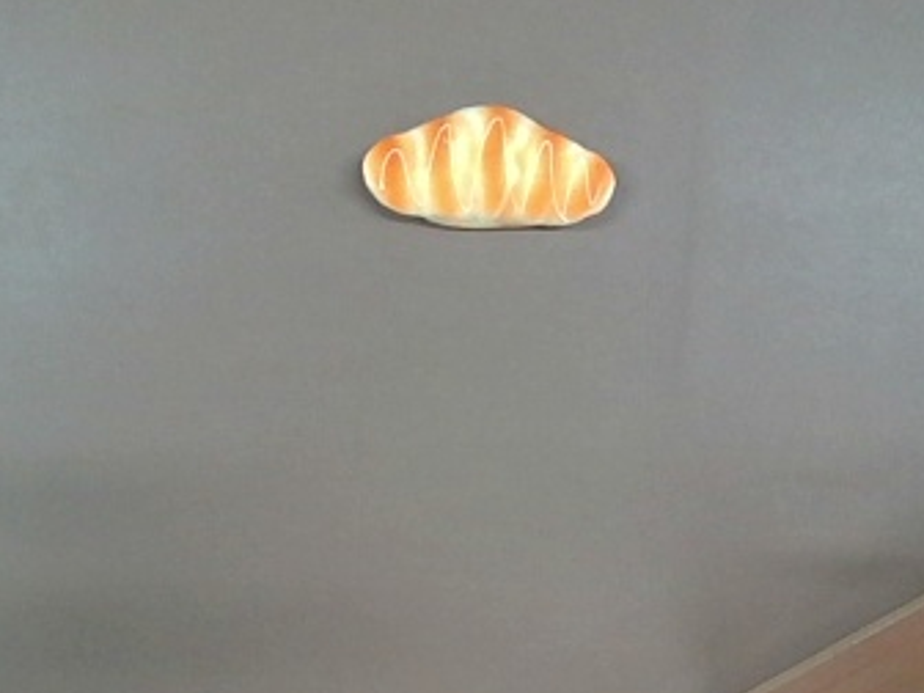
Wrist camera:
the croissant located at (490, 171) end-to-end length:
134 mm
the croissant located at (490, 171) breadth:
65 mm
